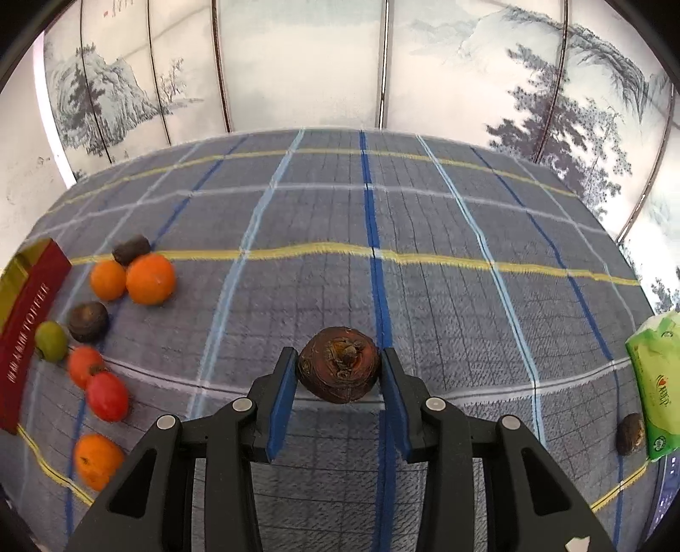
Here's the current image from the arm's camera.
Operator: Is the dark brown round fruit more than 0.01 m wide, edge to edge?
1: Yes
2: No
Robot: 1
